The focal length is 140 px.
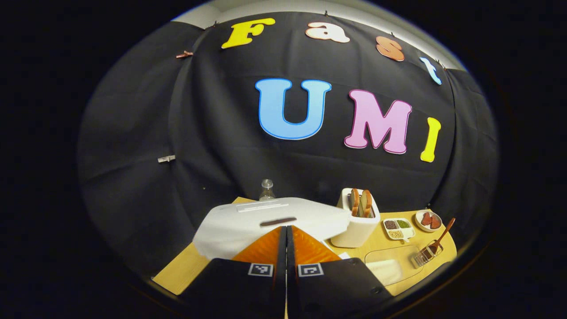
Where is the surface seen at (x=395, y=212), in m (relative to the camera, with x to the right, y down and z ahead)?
(0.571, 0.292, 0.514)

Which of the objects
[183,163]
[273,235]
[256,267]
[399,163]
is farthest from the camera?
[183,163]

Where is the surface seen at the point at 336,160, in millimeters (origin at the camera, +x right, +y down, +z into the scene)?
(225, -12, 579)

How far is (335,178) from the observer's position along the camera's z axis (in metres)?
0.597

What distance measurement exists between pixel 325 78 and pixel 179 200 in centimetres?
104.1

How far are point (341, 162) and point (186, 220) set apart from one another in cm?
95.3

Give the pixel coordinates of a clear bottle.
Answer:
[266, 190]

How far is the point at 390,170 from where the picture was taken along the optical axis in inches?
21.45

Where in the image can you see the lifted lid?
(275, 217)

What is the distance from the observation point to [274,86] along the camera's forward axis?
53.0cm

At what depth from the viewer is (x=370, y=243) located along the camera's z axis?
0.367 meters

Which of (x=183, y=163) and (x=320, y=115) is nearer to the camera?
(x=320, y=115)

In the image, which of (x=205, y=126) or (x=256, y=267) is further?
(x=205, y=126)

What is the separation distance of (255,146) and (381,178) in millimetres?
616

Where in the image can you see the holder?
(425, 254)

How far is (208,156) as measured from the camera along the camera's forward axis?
642 millimetres

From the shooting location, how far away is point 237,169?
0.630 meters

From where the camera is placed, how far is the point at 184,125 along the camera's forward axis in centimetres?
58.4

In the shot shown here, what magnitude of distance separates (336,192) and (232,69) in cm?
83.8

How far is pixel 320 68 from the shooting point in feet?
1.554
